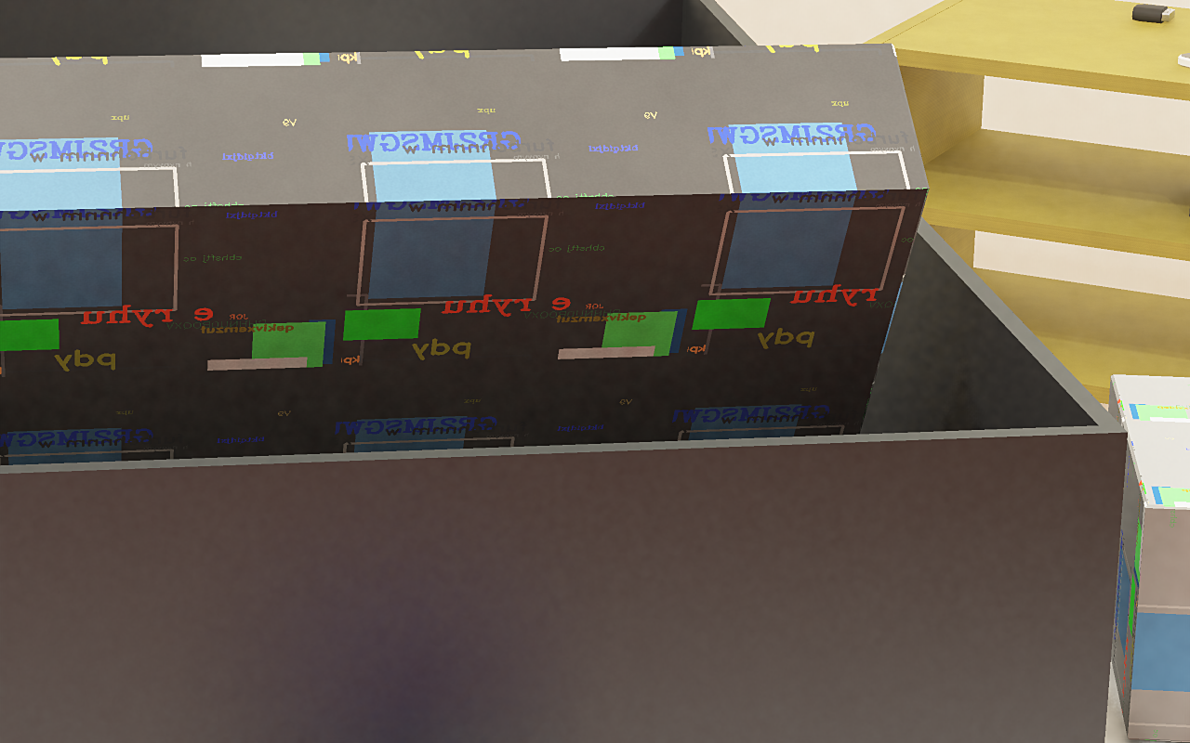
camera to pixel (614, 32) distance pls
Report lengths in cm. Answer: 147.2 centimeters
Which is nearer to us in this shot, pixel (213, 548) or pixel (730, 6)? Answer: pixel (213, 548)
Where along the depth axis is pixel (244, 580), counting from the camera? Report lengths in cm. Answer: 88.6 centimeters
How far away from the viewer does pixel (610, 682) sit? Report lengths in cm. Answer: 91.3 centimeters
